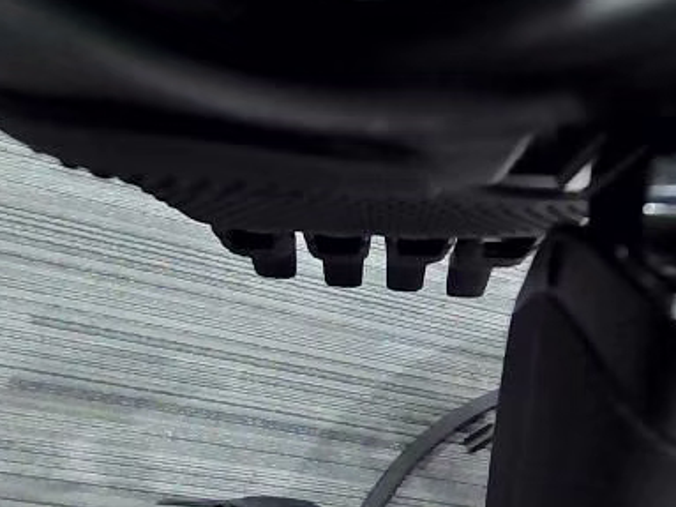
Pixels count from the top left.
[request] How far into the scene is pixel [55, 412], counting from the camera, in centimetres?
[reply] Looks like 57.0 centimetres.
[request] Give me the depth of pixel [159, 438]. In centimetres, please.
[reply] I'd say 57.7 centimetres.
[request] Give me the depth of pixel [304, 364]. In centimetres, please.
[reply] About 63.8 centimetres from the camera.
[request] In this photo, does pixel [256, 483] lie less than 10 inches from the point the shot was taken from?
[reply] No.
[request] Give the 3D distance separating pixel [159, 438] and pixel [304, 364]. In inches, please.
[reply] About 7.2 inches, straight-line.
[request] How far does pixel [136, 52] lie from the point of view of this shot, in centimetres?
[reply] I'd estimate 5.2 centimetres.
